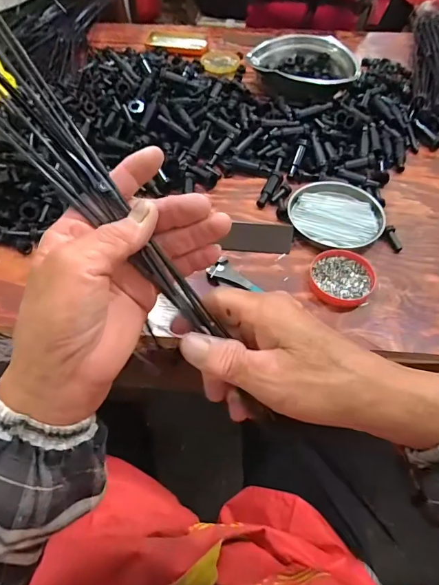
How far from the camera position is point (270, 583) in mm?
255

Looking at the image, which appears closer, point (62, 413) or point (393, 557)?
point (62, 413)

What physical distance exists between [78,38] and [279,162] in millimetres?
651

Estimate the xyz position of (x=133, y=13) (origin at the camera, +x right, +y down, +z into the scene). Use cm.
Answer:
(-46.1, -150.1, 209.9)

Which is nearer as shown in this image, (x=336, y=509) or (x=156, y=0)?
(x=336, y=509)

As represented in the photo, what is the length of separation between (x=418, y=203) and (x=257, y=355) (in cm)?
51.5

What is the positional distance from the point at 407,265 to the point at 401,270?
16 mm

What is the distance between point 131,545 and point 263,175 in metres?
0.527

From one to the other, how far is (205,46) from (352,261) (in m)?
0.702

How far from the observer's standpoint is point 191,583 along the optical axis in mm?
325

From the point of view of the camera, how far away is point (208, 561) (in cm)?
33.1

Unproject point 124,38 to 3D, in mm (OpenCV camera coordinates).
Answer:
(-241, -643, 987)

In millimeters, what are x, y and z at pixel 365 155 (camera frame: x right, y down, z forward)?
(242, -226, 644)

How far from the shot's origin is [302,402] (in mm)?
200

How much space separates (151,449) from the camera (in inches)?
30.70

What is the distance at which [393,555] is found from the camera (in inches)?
39.12

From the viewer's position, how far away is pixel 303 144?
2.098 feet

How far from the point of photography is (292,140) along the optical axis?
64.5 centimetres

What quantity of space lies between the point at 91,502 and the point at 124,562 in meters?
0.153

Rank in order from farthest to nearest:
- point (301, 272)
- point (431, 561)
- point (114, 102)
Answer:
point (431, 561) → point (114, 102) → point (301, 272)

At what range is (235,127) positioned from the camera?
2.180 feet

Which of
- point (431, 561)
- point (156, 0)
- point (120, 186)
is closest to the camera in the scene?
point (120, 186)

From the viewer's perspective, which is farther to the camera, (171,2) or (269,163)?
(171,2)
